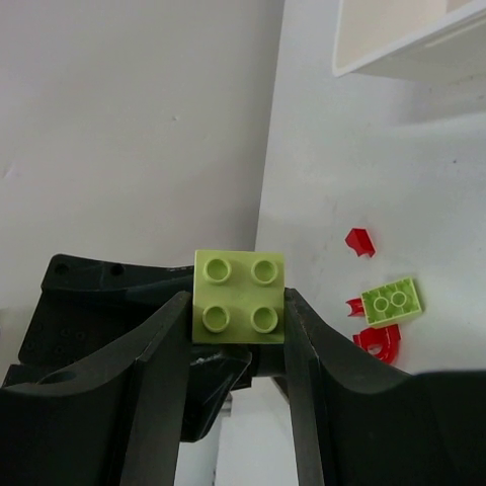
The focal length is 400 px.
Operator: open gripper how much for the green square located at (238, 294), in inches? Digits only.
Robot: 1.2
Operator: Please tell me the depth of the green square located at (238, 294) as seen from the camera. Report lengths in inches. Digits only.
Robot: 5.3
